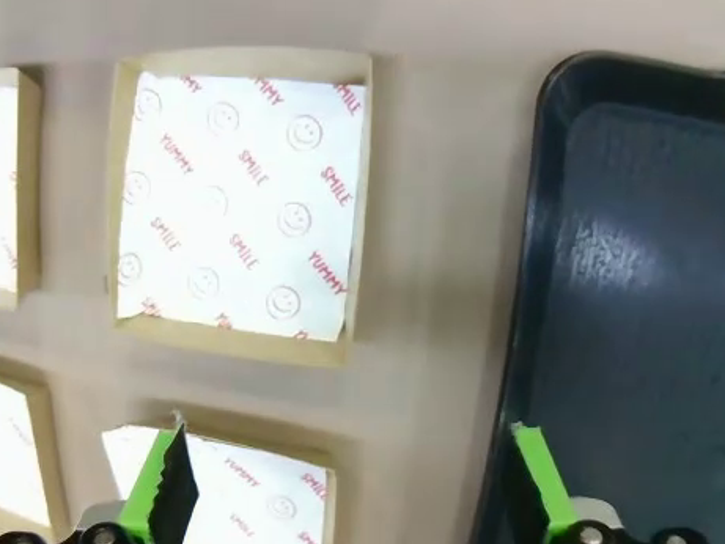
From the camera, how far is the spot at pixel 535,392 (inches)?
I'd estimate 10.7 inches.

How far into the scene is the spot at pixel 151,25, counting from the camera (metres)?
Roughly 0.276 metres from the viewpoint.

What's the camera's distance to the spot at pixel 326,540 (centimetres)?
The spot at pixel 326,540 sits about 31.2 centimetres away.

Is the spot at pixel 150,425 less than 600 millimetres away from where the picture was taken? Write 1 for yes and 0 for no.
1

